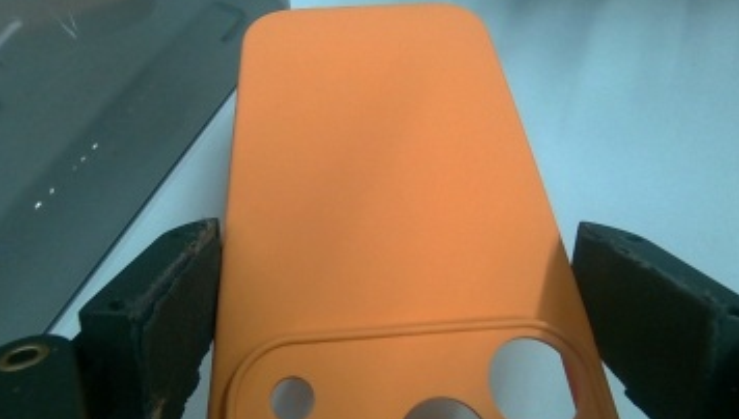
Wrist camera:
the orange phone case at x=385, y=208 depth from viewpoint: 3.5 inches
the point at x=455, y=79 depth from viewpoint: 4.4 inches
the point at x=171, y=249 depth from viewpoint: 2.9 inches
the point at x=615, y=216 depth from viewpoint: 6.5 inches
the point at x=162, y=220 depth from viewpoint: 6.0 inches
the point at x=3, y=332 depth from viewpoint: 5.1 inches
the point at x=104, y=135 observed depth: 6.6 inches
